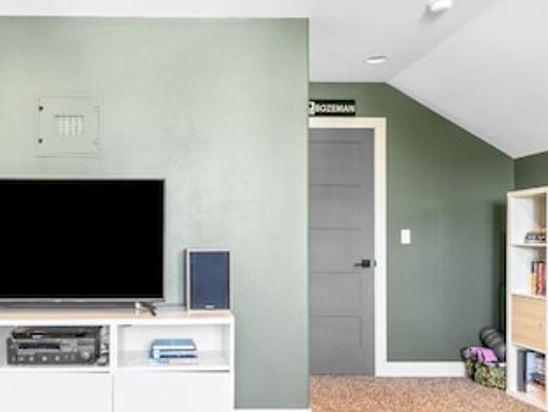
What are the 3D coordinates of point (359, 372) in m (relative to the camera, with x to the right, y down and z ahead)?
(0.65, 1.31, 4.58)

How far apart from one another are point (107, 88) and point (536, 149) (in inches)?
125

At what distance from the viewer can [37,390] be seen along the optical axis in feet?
8.13

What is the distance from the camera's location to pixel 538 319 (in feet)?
13.0

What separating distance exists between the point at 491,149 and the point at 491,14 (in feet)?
5.36

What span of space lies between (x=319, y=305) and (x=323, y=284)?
168mm

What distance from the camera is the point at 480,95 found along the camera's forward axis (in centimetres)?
428

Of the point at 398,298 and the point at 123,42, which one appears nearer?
the point at 123,42

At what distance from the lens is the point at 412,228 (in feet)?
15.5

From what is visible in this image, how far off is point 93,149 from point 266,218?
1.04 metres

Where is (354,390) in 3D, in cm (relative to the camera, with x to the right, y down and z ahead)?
(54, 130, 410)

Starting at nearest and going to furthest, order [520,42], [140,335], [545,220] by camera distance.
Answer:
[140,335]
[520,42]
[545,220]

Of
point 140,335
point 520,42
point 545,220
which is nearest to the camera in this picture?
point 140,335

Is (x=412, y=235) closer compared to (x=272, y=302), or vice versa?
(x=272, y=302)

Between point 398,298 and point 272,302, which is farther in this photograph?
point 398,298

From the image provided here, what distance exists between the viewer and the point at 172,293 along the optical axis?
10.1 ft

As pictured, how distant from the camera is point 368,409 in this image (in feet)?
12.0

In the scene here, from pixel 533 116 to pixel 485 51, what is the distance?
69 cm

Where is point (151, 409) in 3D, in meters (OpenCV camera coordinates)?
(-0.58, 0.96, 2.58)

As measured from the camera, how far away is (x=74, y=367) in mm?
2554

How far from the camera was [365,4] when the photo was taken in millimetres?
3222

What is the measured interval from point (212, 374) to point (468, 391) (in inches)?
89.3

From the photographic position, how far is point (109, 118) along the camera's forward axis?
10.2ft
